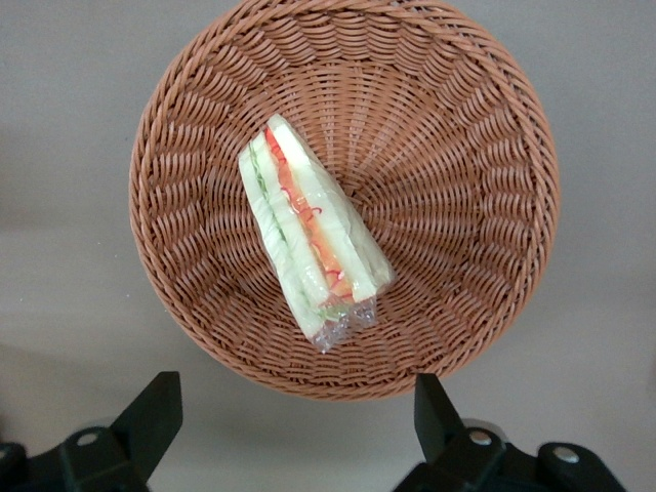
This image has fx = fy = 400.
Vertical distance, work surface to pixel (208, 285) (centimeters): 2.6
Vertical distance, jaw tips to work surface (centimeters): 18.3
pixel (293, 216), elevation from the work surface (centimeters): 8.6
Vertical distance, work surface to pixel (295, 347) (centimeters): 2.8
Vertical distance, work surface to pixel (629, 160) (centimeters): 0.0
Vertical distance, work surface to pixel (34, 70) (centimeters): 0.0
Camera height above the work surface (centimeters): 32.0
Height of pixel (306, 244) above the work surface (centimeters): 10.1
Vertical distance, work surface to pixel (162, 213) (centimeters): 4.2
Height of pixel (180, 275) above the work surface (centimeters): 4.1
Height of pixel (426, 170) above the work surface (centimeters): 1.5
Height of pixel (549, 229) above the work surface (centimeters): 5.7
